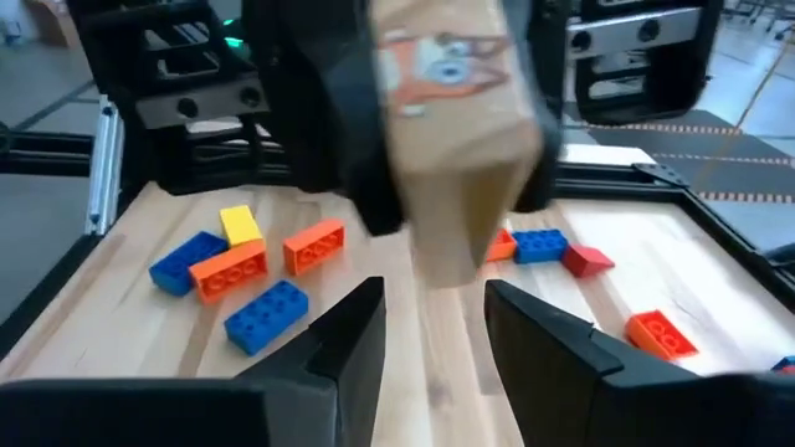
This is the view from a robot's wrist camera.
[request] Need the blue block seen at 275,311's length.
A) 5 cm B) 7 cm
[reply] B
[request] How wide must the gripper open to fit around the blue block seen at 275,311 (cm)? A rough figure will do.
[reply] 4 cm
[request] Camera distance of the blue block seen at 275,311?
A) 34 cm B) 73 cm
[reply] A
